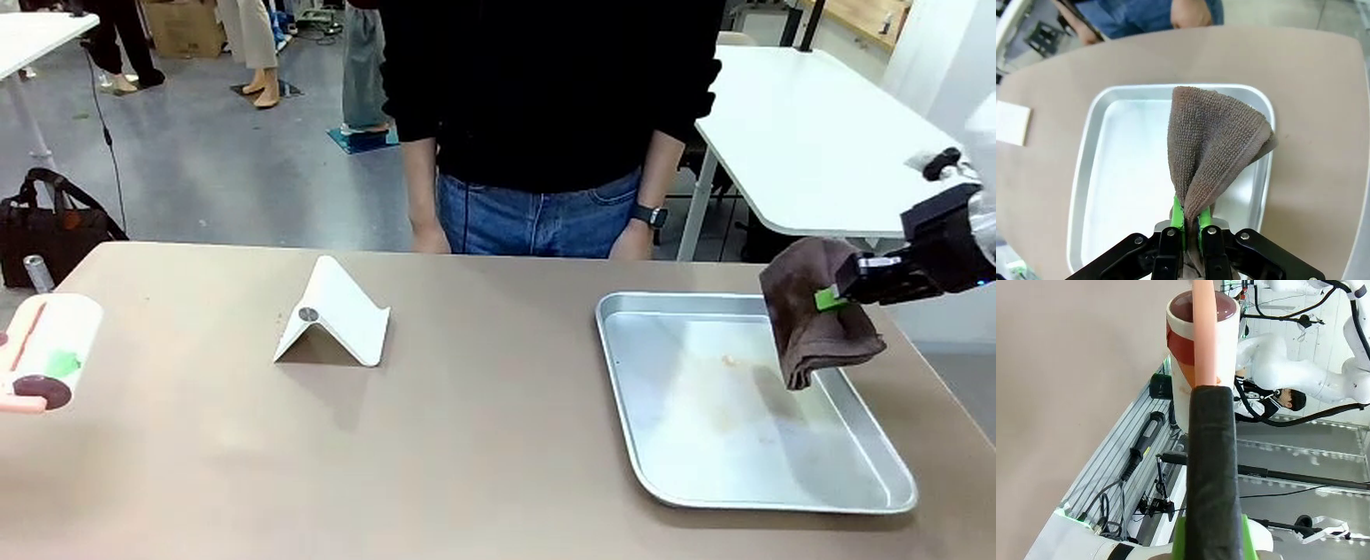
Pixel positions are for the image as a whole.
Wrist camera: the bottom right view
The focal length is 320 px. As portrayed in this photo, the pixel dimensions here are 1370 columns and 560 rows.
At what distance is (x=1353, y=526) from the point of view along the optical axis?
2.98 meters

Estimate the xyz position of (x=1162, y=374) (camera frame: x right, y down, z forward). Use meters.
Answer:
(-0.065, -0.143, 0.998)

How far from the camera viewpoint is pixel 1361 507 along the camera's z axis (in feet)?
10.29

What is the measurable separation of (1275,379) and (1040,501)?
0.80m

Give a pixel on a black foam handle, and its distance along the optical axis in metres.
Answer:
(1213, 470), 0.123 metres

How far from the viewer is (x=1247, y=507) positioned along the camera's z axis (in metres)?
3.40

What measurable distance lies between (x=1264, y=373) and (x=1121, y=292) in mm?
633

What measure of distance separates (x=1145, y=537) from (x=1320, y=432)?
3.84m

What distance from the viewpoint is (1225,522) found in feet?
0.36

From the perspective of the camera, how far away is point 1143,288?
49.3cm

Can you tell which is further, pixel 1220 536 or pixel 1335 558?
pixel 1335 558

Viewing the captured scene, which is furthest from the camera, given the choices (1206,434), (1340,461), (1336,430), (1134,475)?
(1336,430)

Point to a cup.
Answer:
(1178, 347)

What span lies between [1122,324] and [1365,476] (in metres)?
3.99

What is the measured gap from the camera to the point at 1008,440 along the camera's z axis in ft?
0.86

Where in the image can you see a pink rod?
(1206, 329)

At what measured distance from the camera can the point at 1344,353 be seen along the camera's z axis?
3.69 metres

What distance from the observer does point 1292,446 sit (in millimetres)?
4027

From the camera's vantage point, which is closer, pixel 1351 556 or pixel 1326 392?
pixel 1326 392

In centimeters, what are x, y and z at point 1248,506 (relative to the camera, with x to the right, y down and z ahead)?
(72.2, 95.4, 341.8)
